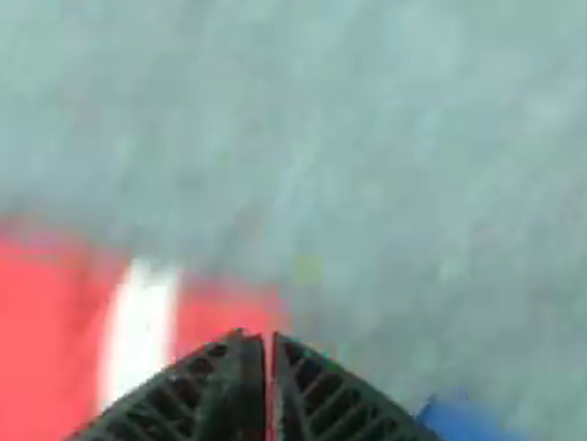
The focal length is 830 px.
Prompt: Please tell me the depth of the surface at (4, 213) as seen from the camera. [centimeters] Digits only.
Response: 17.0

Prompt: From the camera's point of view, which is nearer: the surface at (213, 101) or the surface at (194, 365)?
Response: surface at (194, 365)

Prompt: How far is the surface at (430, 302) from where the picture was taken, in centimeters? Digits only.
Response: 18.4

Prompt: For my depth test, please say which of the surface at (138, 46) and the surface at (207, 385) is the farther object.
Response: surface at (138, 46)

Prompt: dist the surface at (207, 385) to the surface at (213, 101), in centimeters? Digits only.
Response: 7.7

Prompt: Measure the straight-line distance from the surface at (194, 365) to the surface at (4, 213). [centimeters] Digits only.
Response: 6.7

